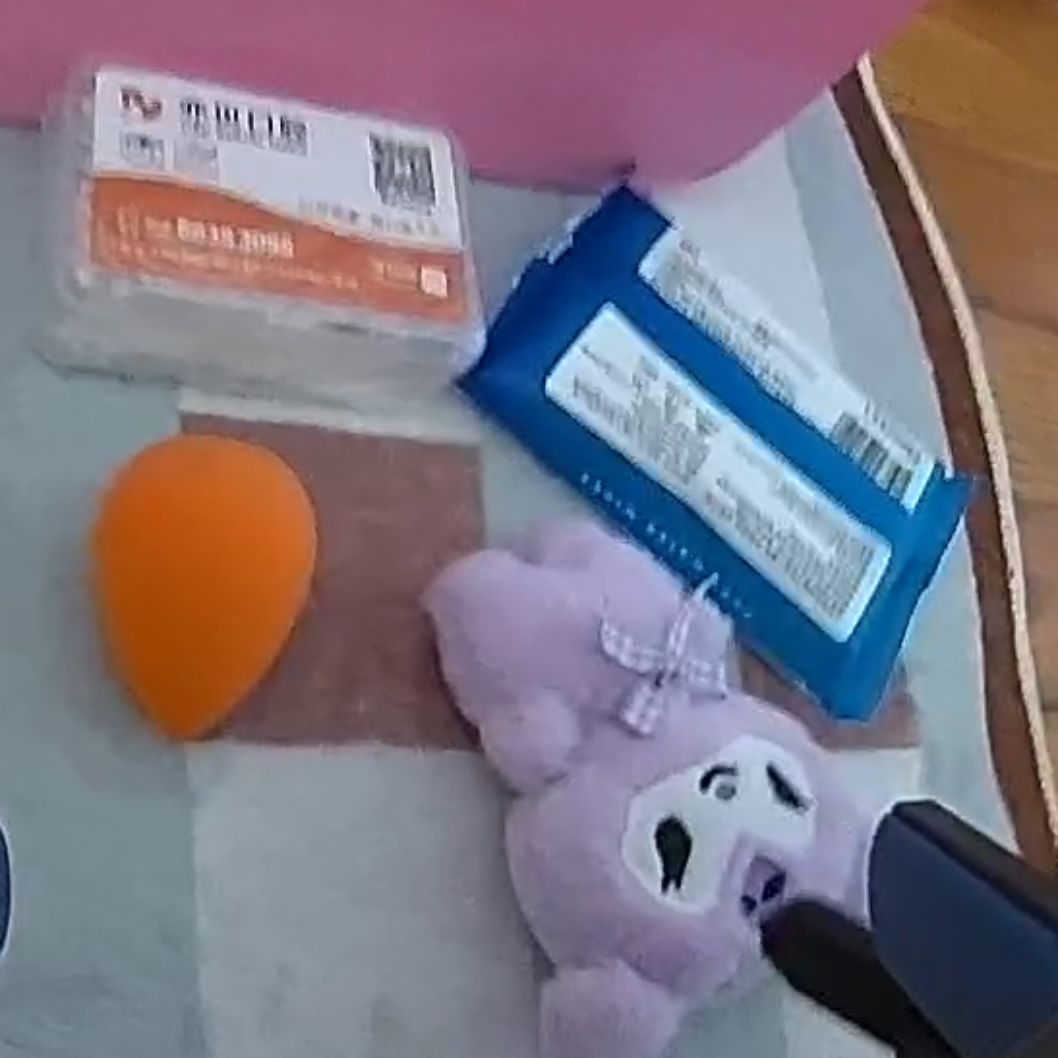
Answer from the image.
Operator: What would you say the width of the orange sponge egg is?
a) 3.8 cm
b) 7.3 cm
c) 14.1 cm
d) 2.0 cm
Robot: a)
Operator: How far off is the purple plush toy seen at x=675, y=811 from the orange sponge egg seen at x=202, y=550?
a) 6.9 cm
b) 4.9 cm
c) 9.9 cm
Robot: c)
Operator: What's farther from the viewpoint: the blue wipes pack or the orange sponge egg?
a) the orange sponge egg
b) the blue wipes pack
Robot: b)
